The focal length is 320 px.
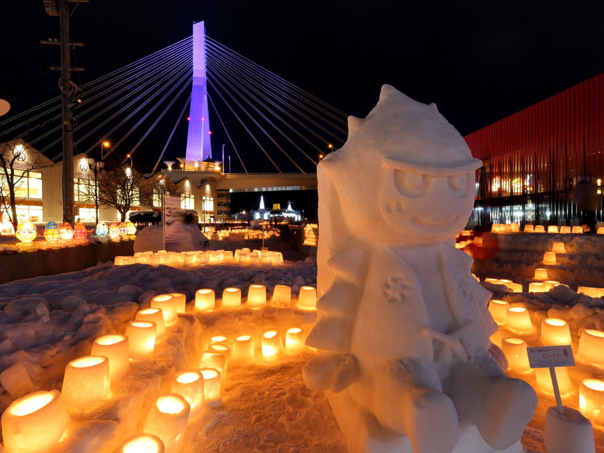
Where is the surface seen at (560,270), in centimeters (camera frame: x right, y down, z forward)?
(513, 88, 634)

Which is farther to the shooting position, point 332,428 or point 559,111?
point 559,111

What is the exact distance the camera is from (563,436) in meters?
1.48

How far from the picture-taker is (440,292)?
1.57 meters

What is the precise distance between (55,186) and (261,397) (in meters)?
19.8

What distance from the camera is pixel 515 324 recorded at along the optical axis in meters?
2.72

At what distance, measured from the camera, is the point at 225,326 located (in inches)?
115

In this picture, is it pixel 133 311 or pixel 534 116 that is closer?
pixel 133 311

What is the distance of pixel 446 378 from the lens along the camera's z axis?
150 cm

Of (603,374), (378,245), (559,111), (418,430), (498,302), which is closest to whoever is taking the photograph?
(418,430)

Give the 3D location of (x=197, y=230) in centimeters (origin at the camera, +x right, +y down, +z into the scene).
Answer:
(-263, 11, 809)

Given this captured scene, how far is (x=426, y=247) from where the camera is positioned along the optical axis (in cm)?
159

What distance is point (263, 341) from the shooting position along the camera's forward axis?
258cm

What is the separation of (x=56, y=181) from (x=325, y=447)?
2061cm

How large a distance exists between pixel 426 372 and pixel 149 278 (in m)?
3.13

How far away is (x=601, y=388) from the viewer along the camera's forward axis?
1.89 m

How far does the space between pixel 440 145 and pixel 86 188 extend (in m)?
21.8

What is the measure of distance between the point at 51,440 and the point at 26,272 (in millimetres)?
4591

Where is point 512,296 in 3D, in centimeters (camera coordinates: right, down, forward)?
(205, 68, 311)

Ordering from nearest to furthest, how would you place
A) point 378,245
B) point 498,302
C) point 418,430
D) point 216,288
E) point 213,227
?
point 418,430, point 378,245, point 498,302, point 216,288, point 213,227

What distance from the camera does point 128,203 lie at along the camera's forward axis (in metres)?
16.5

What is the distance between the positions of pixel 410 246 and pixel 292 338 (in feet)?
4.85
